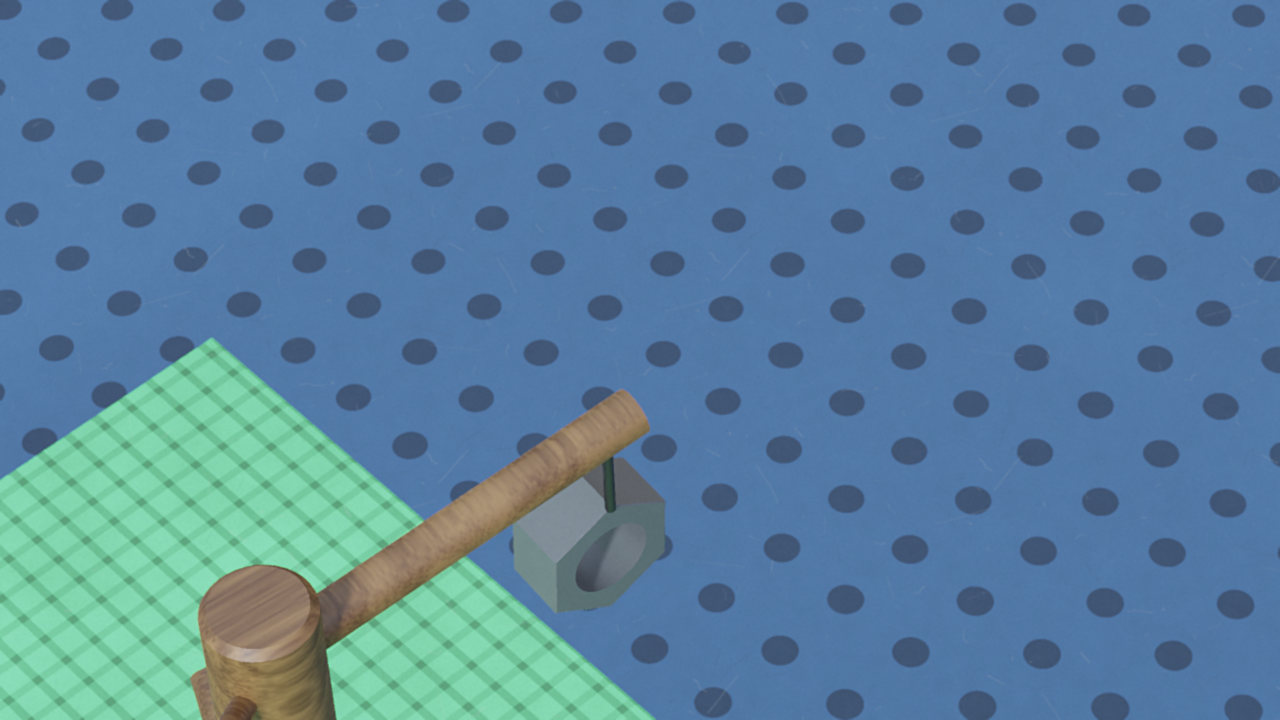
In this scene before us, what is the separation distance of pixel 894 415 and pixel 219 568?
99.8 cm

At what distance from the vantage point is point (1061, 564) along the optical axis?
237.1cm

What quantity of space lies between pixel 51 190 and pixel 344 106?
202 mm

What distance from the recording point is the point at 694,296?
8.271ft

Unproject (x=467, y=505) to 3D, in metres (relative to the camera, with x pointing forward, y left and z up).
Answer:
(0.882, 0.038, -0.032)

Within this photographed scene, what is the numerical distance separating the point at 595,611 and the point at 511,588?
54 mm

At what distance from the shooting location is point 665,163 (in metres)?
2.599

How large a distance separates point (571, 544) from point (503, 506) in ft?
0.128

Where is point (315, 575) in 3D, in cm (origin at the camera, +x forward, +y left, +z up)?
(150.2, 12.3, -8.2)

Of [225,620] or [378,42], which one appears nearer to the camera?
[225,620]

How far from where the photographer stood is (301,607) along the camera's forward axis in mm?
857

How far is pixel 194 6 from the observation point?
270.9cm

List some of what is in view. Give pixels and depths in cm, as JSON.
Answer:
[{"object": "nut", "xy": [590, 540], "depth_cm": 92.1}]

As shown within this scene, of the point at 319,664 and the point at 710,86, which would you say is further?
the point at 710,86

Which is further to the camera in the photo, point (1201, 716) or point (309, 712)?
point (1201, 716)

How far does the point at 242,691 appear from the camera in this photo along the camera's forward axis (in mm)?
859

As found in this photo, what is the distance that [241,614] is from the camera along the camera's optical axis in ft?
2.810

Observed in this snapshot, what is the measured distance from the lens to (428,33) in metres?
2.685
